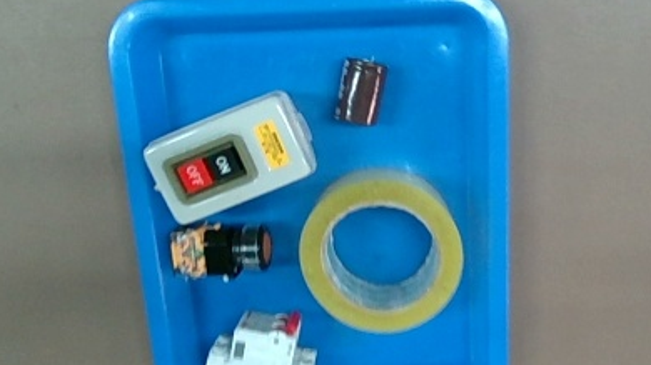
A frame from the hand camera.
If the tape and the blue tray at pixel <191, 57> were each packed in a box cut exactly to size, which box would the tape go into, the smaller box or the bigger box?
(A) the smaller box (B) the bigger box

(A)

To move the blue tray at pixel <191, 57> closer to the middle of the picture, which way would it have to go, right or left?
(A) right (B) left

(A)

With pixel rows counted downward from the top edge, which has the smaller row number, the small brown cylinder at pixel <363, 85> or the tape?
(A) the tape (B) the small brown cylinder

(B)

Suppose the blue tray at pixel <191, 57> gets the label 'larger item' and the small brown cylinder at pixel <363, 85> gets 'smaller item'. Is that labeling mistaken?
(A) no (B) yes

(A)

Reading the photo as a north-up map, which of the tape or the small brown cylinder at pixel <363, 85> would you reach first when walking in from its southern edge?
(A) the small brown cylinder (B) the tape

(B)

